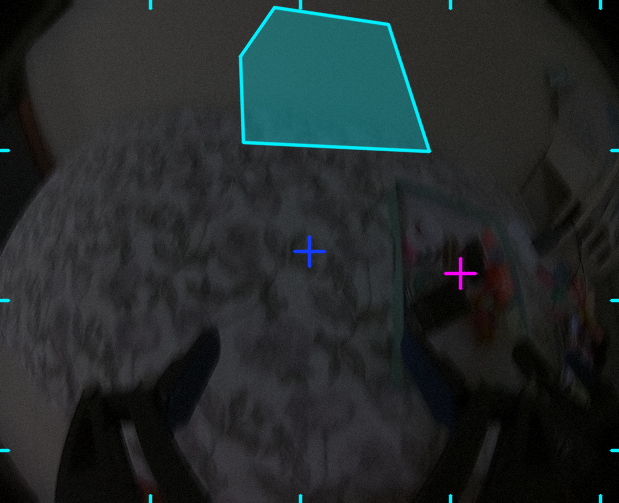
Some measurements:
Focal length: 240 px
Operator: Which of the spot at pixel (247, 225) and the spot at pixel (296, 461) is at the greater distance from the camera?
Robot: the spot at pixel (247, 225)
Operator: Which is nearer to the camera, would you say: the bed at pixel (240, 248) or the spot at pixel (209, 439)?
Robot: the spot at pixel (209, 439)
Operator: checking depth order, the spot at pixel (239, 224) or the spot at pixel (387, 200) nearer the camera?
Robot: the spot at pixel (239, 224)
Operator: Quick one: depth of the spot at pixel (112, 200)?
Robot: around 0.297 m
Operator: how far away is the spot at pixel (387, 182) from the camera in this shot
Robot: around 0.379 m
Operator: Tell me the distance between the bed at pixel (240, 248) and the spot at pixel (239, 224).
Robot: around 0.037 m
